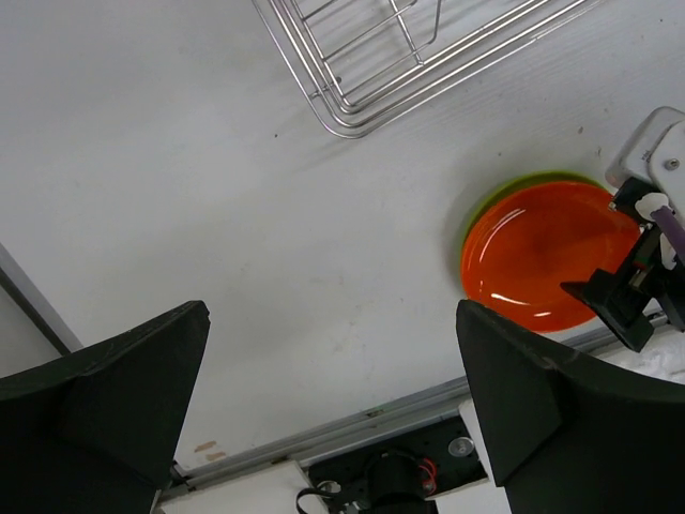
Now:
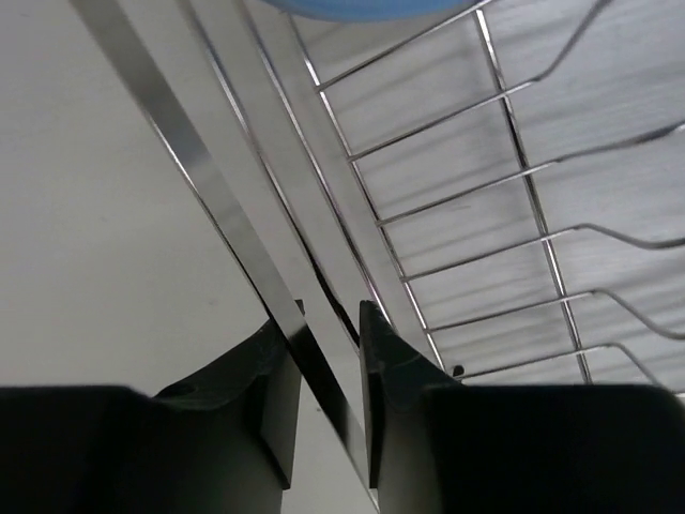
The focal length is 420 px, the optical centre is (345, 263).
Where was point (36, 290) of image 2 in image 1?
[34, 76]
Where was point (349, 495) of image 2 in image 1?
[313, 220]
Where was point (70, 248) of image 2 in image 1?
[61, 24]
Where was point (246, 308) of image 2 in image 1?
[208, 47]
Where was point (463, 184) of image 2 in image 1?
out of view
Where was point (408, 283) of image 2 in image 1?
out of view
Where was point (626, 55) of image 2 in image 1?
out of view
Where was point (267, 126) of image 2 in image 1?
out of view
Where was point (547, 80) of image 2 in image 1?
out of view
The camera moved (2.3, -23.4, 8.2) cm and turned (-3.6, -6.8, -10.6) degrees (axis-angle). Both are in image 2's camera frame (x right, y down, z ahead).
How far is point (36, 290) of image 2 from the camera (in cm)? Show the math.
Match in image 1: (34, 76)
Lens distortion: small
Corrected for the turn = (34, 76) rotated by (3.6, 6.8, 10.6) degrees = (136, 10)
Parallax in y = 10 - 290 = -280 px
Pixels from centre = 10 - 263 = -253 px
Depth = (focal length * move down - pixels from centre * move ahead) / parallax = (420 * (-23.4) - (-253) * 8.2) / (-280) = (-9828 - (-2074.6)) / (-280) = -7753.4 / (-280) = 27.7 cm
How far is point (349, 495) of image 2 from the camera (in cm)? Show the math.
Match in image 1: (313, 220)
Lens distortion: small
Corrected for the turn = (313, 220) rotated by (3.6, 6.8, 10.6) degrees = (374, 193)
Parallax in y = 193 - 495 = -302 px
Pixels from centre = 193 - 263 = -70 px
Depth = (focal length * move down - pixels from centre * move ahead) / parallax = (420 * (-23.4) - (-70) * 8.2) / (-302) = (-9828 - (-574)) / (-302) = -9254 / (-302) = 30.6 cm
